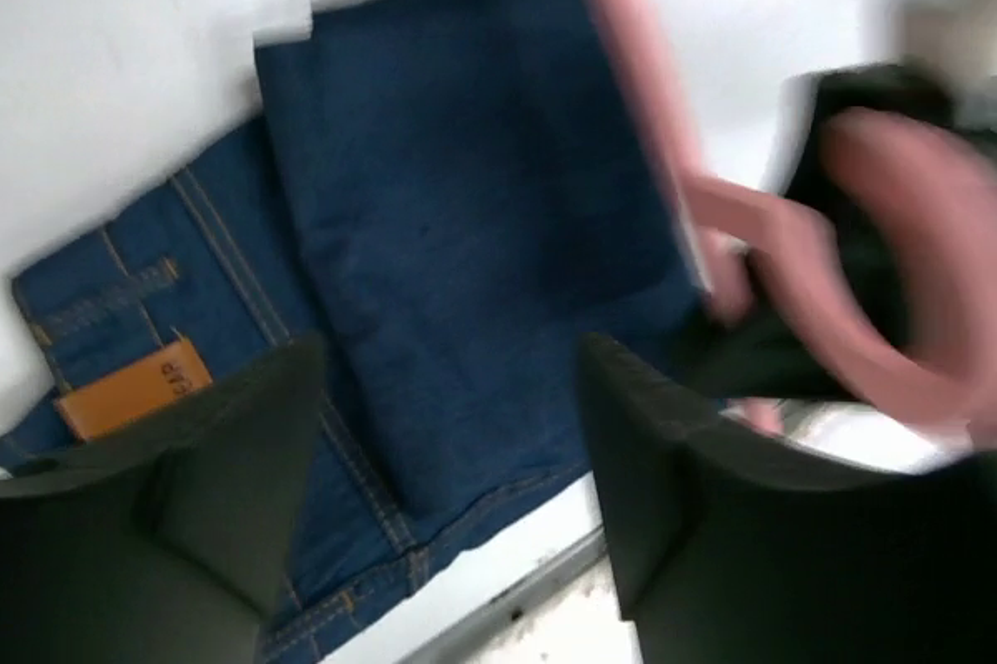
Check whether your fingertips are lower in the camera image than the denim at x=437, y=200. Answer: Yes.
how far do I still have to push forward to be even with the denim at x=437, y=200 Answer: 134 mm.
